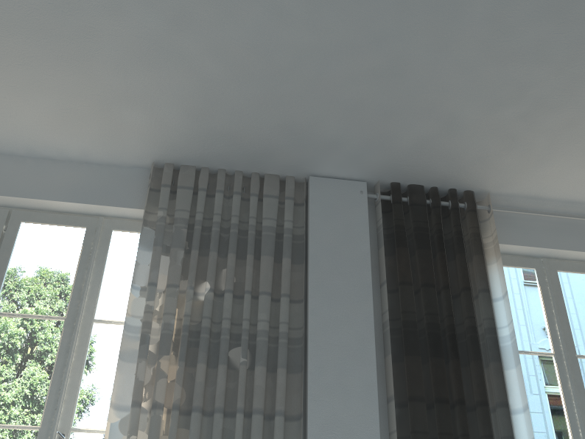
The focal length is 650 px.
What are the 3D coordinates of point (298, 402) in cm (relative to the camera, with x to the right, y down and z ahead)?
(3, 96, 342)

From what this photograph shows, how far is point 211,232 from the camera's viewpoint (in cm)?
395

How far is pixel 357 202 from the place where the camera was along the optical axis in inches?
162

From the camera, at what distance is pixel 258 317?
11.9ft

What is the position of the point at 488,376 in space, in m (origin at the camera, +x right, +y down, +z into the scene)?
(1.11, 0.89, 3.68)

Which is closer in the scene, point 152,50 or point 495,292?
point 152,50

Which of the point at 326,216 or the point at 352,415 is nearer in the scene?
the point at 352,415

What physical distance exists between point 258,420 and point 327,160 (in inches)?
64.5

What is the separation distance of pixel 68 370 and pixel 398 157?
7.42 feet

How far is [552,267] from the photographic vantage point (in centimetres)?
433

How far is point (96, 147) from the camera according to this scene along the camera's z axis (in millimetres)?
4022

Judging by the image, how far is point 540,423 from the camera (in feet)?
12.2

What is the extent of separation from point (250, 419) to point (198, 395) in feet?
0.96

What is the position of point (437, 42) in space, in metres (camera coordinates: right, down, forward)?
(0.73, -0.89, 3.28)

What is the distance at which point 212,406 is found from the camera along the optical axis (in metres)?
3.36

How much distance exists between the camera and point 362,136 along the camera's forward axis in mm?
3881

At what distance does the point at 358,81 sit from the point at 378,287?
124 cm

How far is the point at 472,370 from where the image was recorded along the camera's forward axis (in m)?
3.60

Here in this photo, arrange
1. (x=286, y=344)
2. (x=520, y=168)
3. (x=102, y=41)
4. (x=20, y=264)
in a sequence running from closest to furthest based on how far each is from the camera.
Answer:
(x=102, y=41), (x=286, y=344), (x=20, y=264), (x=520, y=168)

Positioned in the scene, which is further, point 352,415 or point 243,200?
point 243,200

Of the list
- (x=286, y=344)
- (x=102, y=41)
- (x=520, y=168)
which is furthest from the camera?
(x=520, y=168)

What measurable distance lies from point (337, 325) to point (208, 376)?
0.75 m

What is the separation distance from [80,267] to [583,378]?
307cm
